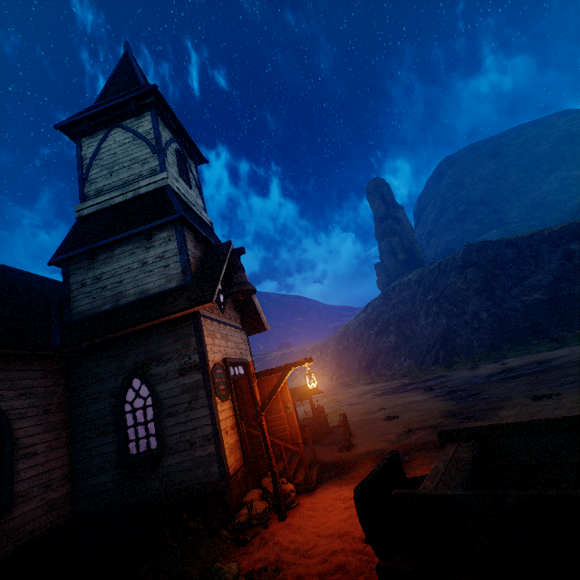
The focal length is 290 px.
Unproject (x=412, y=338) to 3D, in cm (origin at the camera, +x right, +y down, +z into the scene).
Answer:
(1605, 634, 3791)

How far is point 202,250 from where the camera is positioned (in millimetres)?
9828

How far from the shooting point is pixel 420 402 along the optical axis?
14242 millimetres

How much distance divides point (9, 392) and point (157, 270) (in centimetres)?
422

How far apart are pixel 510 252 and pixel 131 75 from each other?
37.0 metres

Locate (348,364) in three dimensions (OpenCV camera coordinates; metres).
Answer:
(9.14, 11.69, 45.34)

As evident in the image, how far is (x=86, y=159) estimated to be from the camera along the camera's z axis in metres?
10.5

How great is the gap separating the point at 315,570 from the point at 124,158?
40.3ft

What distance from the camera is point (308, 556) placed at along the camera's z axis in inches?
185

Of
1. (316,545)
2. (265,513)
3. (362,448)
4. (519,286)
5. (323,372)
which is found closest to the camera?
(316,545)

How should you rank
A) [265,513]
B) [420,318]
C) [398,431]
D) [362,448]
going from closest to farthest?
[265,513] < [362,448] < [398,431] < [420,318]

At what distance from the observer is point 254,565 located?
4.89 meters

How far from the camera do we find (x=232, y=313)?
1079 centimetres

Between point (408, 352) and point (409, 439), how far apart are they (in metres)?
30.1

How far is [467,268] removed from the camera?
36.3 metres

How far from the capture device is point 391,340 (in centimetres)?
4069

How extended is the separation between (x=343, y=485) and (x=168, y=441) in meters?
4.39

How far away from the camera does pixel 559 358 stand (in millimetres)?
15469

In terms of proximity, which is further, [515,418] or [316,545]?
[515,418]

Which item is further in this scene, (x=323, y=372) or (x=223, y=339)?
(x=323, y=372)

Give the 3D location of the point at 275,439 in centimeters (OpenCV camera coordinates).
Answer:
(-40, 400, 773)

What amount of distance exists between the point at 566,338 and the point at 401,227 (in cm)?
4825
